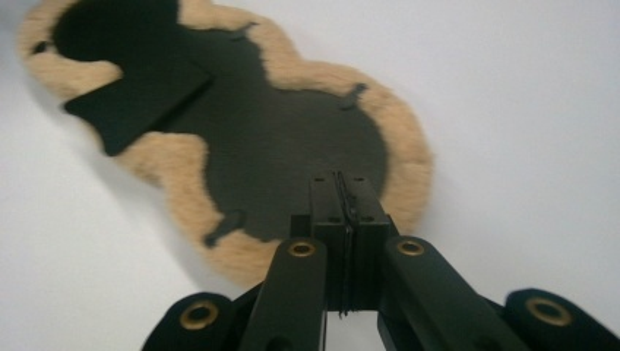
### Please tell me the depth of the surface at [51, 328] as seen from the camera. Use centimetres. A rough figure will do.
Looks like 15 centimetres.

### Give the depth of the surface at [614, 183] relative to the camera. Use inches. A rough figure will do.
Approximately 7 inches.

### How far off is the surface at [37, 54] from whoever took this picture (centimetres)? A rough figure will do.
Close to 20 centimetres.

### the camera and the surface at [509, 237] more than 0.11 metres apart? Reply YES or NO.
YES

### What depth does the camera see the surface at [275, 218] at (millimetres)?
The surface at [275, 218] sits about 139 millimetres away.

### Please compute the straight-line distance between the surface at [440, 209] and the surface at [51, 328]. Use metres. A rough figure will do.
About 0.20 metres, straight-line.

